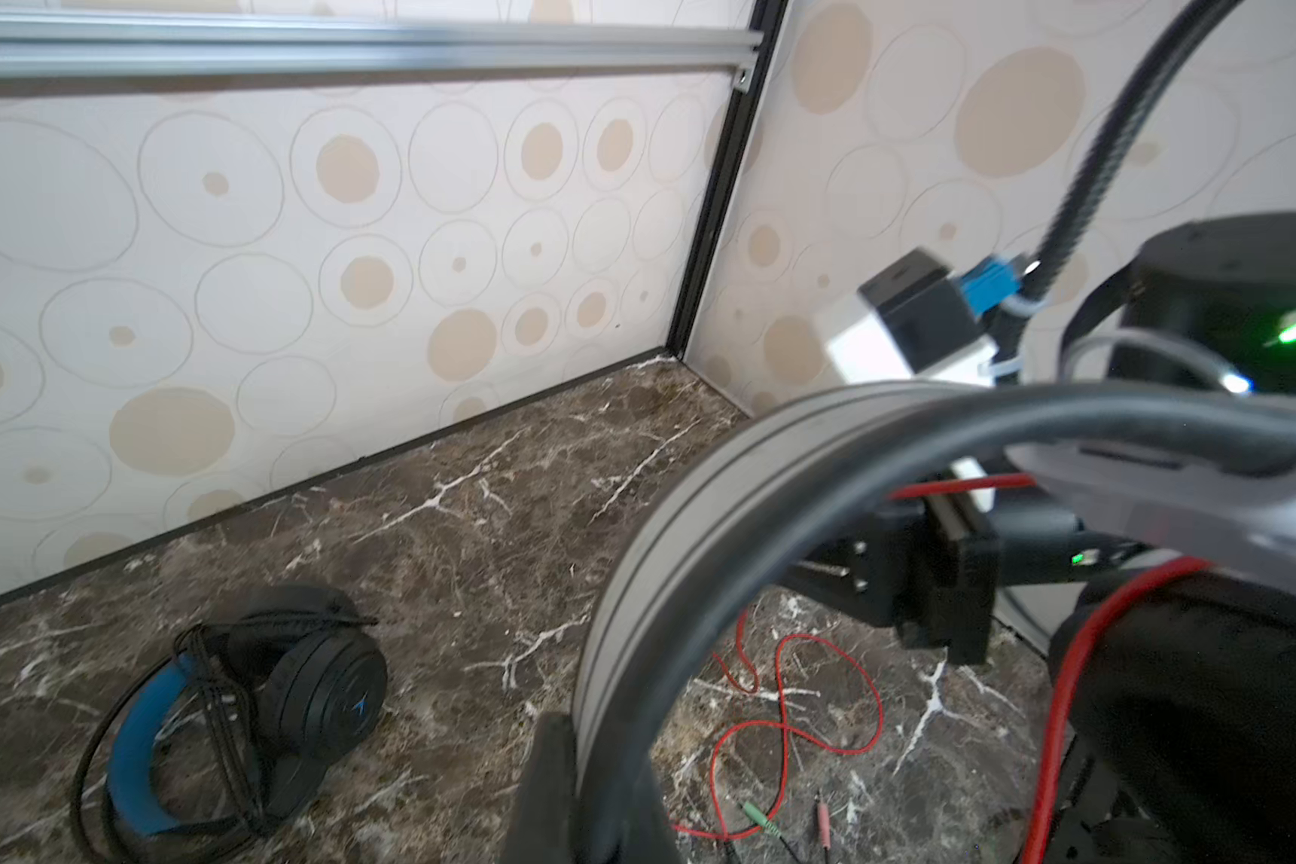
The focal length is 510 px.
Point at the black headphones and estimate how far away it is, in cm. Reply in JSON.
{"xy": [282, 676], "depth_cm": 38.8}
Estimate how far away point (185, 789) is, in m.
0.411
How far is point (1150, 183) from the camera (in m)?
0.455
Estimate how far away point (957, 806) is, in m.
0.472
